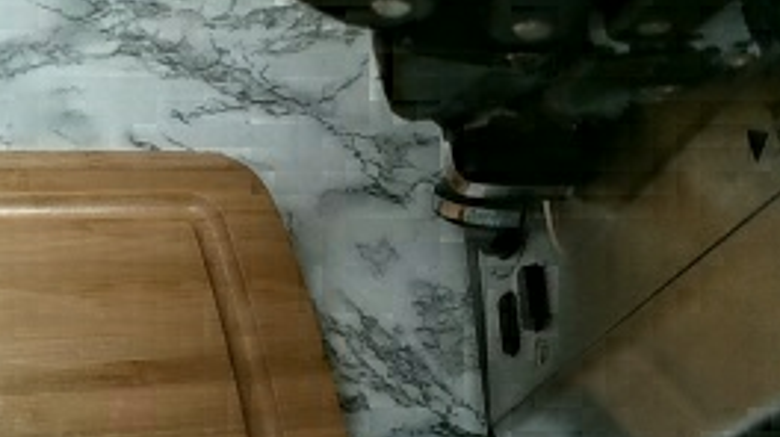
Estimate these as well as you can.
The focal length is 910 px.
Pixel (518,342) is 51mm above the countertop.
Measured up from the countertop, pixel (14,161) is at 20mm.
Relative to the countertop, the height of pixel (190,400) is 18mm.
